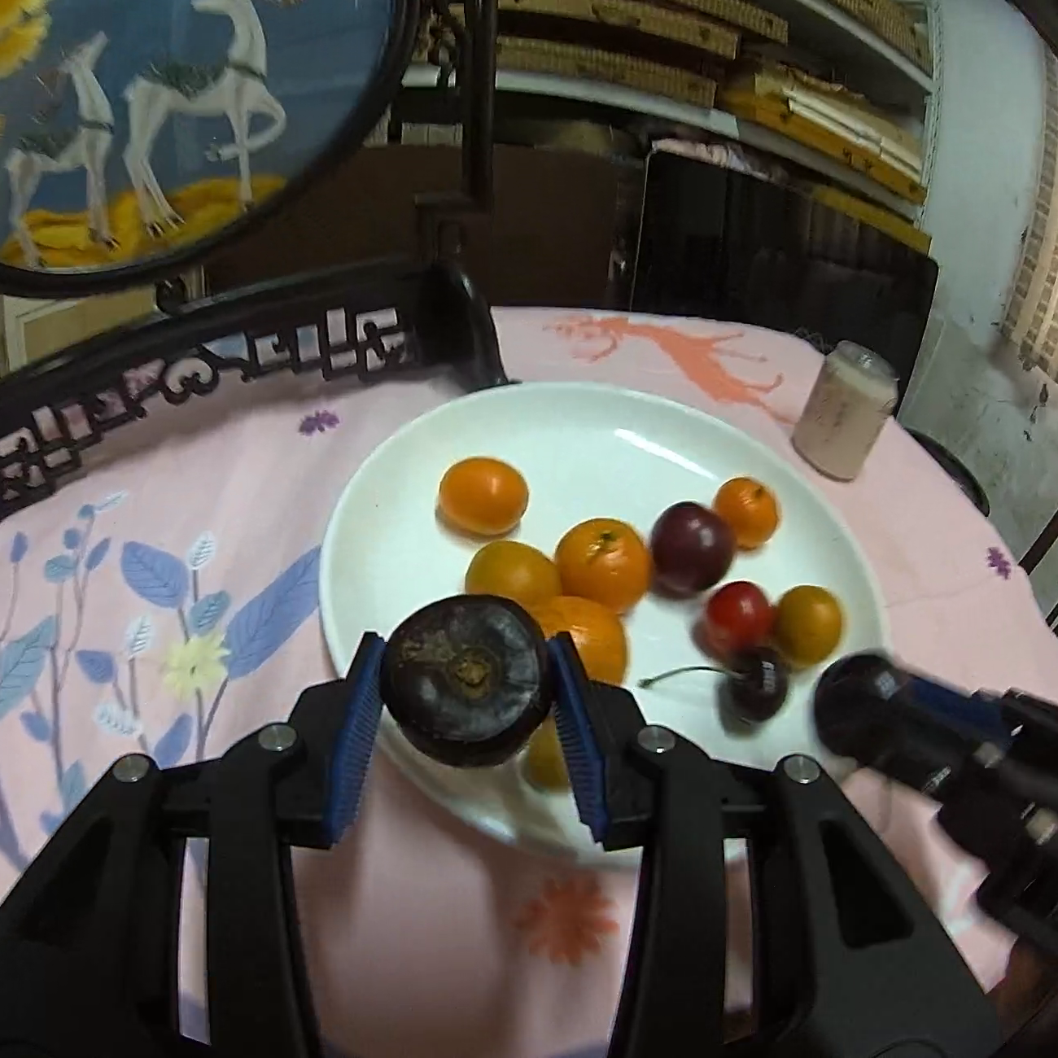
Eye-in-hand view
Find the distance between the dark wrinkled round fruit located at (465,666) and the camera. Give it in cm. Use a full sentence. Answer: The depth of the dark wrinkled round fruit located at (465,666) is 10.7 cm.
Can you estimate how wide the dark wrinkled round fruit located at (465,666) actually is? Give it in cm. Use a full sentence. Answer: For the dark wrinkled round fruit located at (465,666), the width is 3.7 cm.
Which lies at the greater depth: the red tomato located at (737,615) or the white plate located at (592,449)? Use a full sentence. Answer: Of the red tomato located at (737,615) and the white plate located at (592,449), the more distant from the viewpoint is the white plate.
